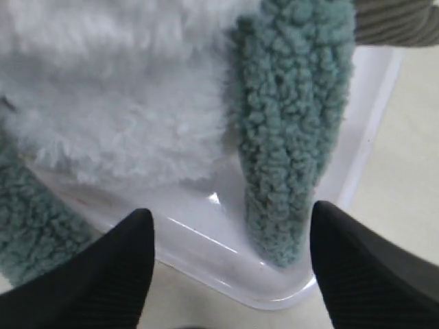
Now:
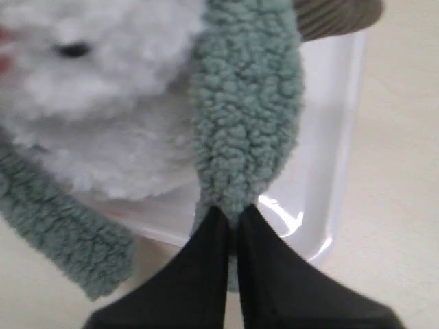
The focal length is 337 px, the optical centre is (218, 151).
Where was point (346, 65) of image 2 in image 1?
[373, 89]
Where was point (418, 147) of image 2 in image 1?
[435, 195]
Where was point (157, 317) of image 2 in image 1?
on the gripper
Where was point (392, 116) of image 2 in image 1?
[412, 156]
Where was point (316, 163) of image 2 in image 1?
[321, 190]
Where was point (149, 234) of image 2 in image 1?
hidden
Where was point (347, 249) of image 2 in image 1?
hidden
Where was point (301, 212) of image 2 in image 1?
hidden
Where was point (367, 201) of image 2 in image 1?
hidden
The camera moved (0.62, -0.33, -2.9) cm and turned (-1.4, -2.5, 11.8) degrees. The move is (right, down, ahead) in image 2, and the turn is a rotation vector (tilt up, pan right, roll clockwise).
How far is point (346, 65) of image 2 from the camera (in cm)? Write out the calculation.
Match in image 1: (373, 89)
Lens distortion: small
Corrected for the turn = (373, 89) rotated by (1.4, 2.5, -11.8) degrees = (375, 46)
Parallax in x = 375 - 346 = 29 px
Pixels from centre = 375 - 218 = 157 px
Depth = (focal length × move right - pixels from centre × move ahead) / parallax = (337 × 0.62 - 157 × (-2.9)) / 29 = (208.94 - (-455.3)) / 29 = 664.24 / 29 = 22.9 cm
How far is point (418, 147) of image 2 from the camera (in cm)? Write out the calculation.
Match in image 1: (435, 195)
Lens distortion: small
Corrected for the turn = (435, 195) rotated by (1.4, 2.5, -11.8) degrees = (460, 140)
Parallax in x = 460 - 418 = 42 px
Pixels from centre = 460 - 218 = 242 px
Depth = (focal length × move right - pixels from centre × move ahead) / parallax = (337 × 0.62 - 242 × (-2.9)) / 42 = (208.94 - (-701.8)) / 42 = 910.74 / 42 = 21.7 cm
